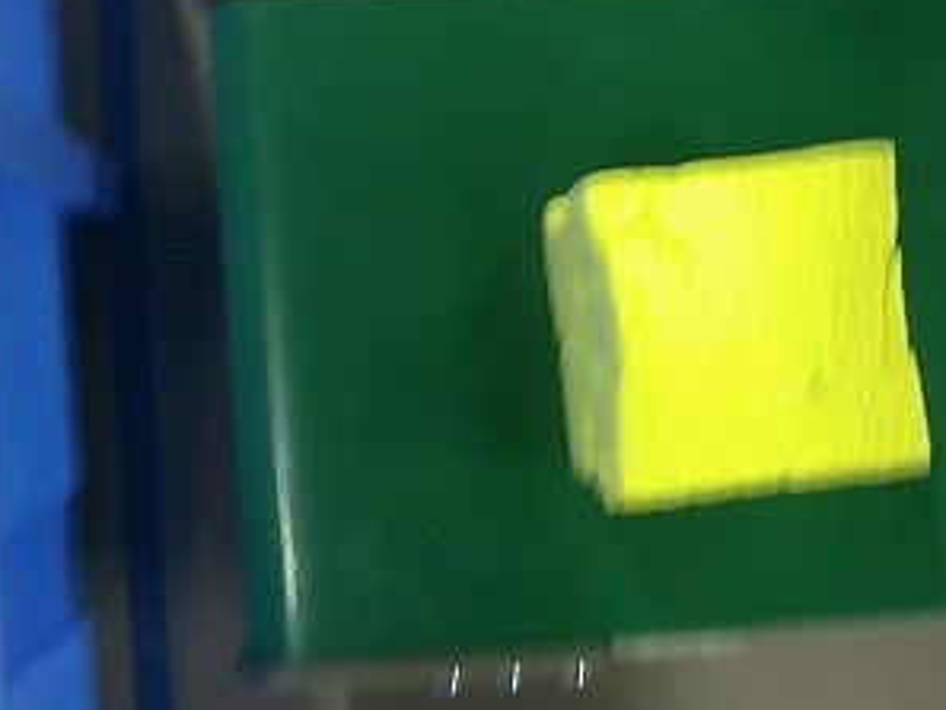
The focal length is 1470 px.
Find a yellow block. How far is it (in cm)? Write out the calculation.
Location: (737, 355)
Edges: (562, 348), (904, 306)
Size in pixels = √((904 − 562)² + (348 − 306)²) = 345 px
True size ≈ 7.1 cm
Distance = focal length × true size ÷ size in pixels = 1470 × 7.1 ÷ 345 = 30.3 cm
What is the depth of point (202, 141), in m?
0.39
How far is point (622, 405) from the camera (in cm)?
29.2
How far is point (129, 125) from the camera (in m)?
0.39
